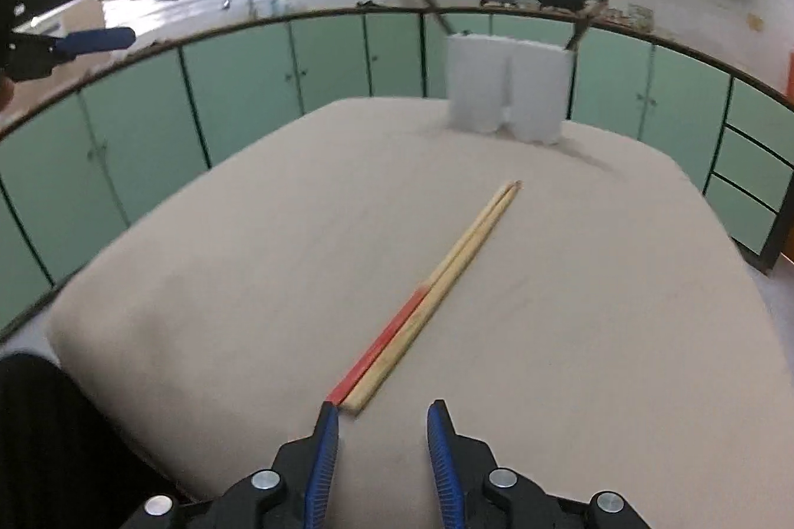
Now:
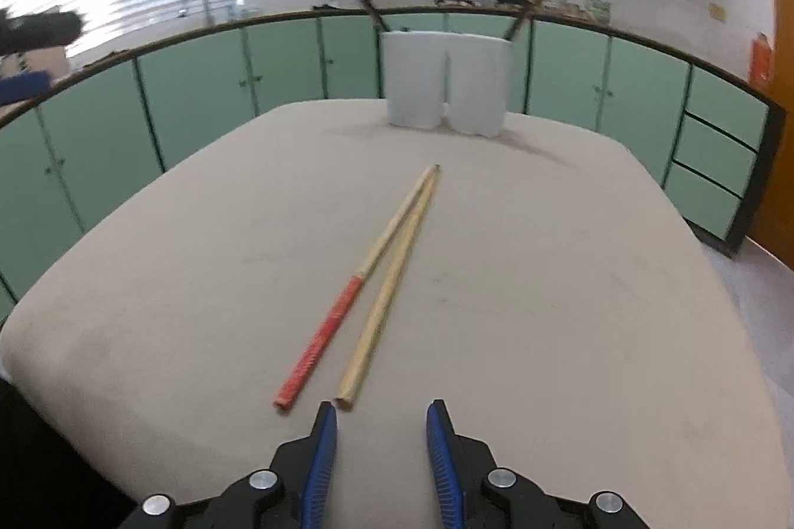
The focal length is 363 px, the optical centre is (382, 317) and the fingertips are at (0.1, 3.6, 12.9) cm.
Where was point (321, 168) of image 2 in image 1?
[387, 166]
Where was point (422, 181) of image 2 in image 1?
[501, 193]
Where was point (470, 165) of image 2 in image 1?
[529, 172]
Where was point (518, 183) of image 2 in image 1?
[579, 192]
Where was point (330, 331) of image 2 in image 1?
[389, 337]
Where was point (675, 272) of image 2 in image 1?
[722, 290]
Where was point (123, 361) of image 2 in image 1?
[183, 347]
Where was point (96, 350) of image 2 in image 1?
[152, 335]
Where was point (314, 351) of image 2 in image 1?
[370, 356]
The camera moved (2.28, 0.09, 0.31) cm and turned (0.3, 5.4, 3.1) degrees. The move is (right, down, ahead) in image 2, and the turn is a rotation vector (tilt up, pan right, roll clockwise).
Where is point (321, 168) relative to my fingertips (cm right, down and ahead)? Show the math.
Same point in image 1: (387, 166)
Lens distortion: too large to triangulate
Depth by eye: about 30.7 cm
Right of the camera: about -5.6 cm
Down from the camera: about -13.5 cm
Offset = (right, down, depth) - fingertips = (-5.6, -13.5, 30.7) - (0.1, 3.6, 12.9) = (-5.7, -17.1, 17.8) cm
Is that point where the fingertips would close? no
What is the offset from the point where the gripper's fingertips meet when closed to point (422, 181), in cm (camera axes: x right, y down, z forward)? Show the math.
Same point in image 1: (501, 193)
Lens distortion: too large to triangulate
Depth by eye: about 27.3 cm
Right of the camera: about 3.2 cm
Down from the camera: about -10.8 cm
Offset = (right, down, depth) - fingertips = (3.2, -10.8, 27.3) - (0.1, 3.6, 12.9) = (3.1, -14.4, 14.4) cm
Is that point where the fingertips would close? no
